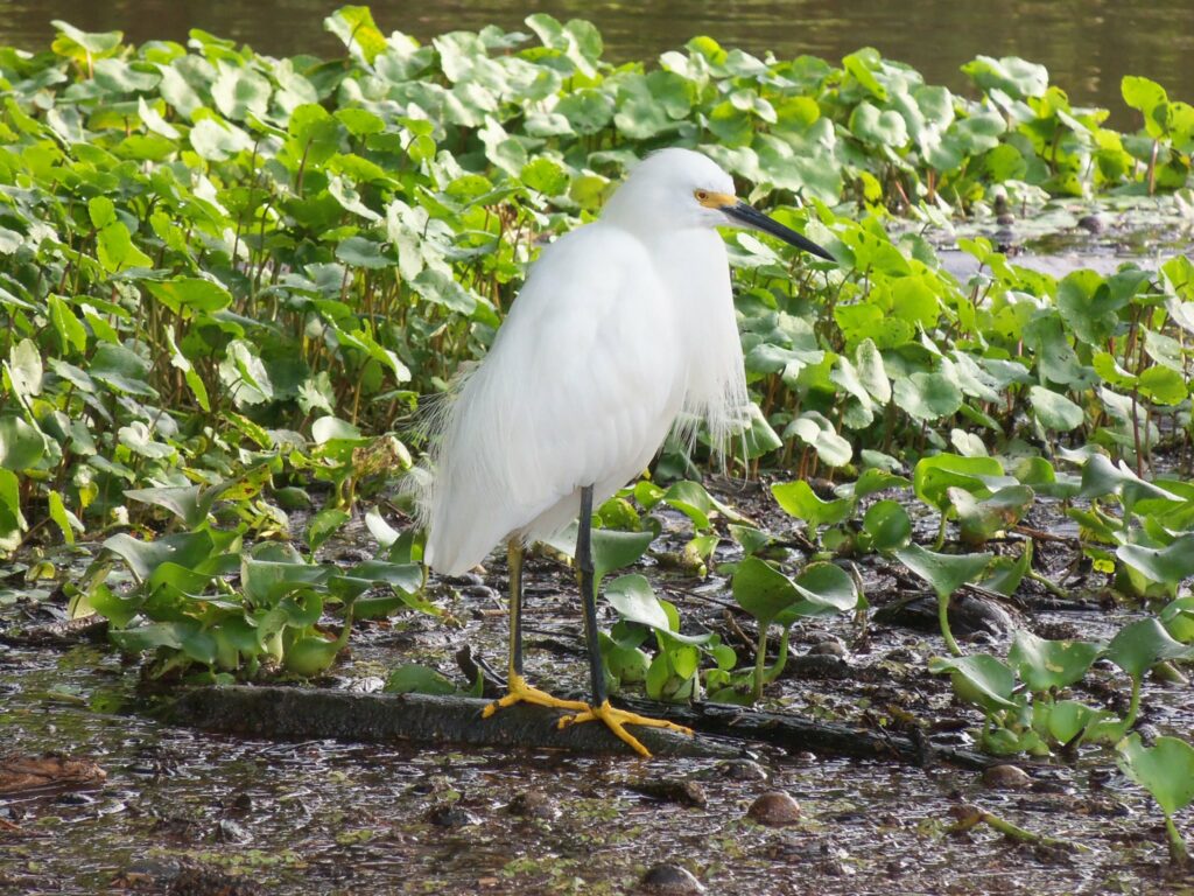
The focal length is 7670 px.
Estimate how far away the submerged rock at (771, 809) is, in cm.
549.2
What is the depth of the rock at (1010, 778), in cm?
558.6
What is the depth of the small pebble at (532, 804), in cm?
550.8
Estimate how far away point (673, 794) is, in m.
5.53
